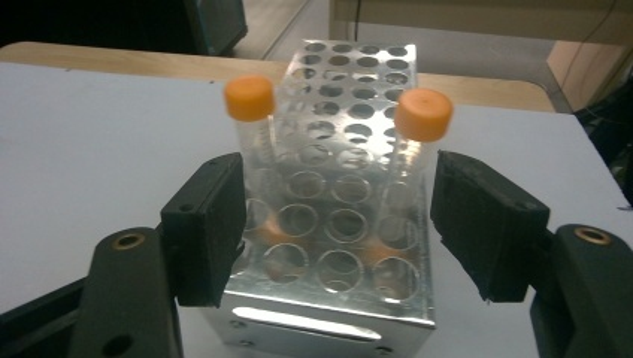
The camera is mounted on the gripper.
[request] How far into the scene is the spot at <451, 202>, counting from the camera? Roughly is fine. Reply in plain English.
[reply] 4 inches, roughly.
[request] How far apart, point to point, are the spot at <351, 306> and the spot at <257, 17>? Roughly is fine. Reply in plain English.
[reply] Straight line: 102 inches.
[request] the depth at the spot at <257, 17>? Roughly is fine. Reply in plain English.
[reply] That's 93 inches.
